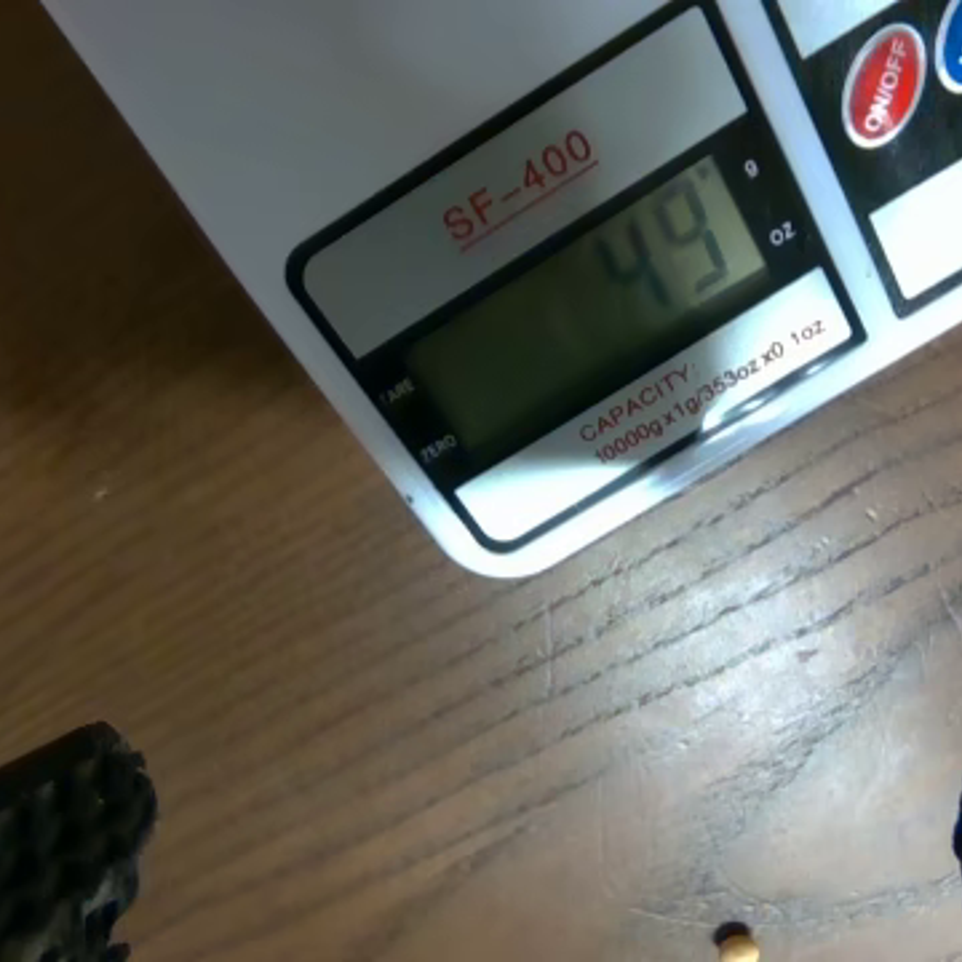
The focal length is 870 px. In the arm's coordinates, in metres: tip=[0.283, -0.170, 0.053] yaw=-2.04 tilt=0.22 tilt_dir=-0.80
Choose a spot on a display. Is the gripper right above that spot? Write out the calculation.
Display: pixel (629, 281)
Spot straight below the gripper: (529, 577)
Gap right in the picture ≈ 0.014 m
Gap up in the picture ≈ 0.053 m
Picture right, in the arm's axes = (cos(yaw), sin(yaw)) = (cos(-2.04), sin(-2.04)) = (-0.452, -0.892)
Picture up, in the arm's axes = (-sin(yaw), cos(yaw)) = (0.892, -0.452)
Move = gap right · picture right + gap up · picture up = 0.014 · (-0.452, -0.892) + 0.053 · (0.892, -0.452) = (0.041, -0.036) m
New position = tip + move = (0.283, -0.170) + (0.041, -0.036) = (0.324, -0.206) m
Length of the move = √(0.041² + (-0.036)²) = 0.055 m
Lined up (within 0.02 m)? 0.055 ≥ 0.02, so no
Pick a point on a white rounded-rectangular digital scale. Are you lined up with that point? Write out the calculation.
White rounded-rectangular digital scale: pixel (594, 223)
Spot straight below the gripper: (529, 577)
Gap right in the picture ≈ 0.008 m
Gap up in the picture ≈ 0.061 m
Picture right, in the arm's axes = (cos(yaw), sin(yaw)) = (cos(-2.04), sin(-2.04)) = (-0.452, -0.892)
Picture up, in the arm's axes = (-sin(yaw), cos(yaw)) = (0.892, -0.452)
Move = gap right · picture right + gap up · picture up = 0.008 · (-0.452, -0.892) + 0.061 · (0.892, -0.452) = (0.051, -0.035) m
New position = tip + move = (0.283, -0.170) + (0.051, -0.035) = (0.334, -0.205) m
Length of the move = √(0.051² + (-0.035)²) = 0.062 m
Lined up (within 0.02 m)? 0.062 ≥ 0.02, so no
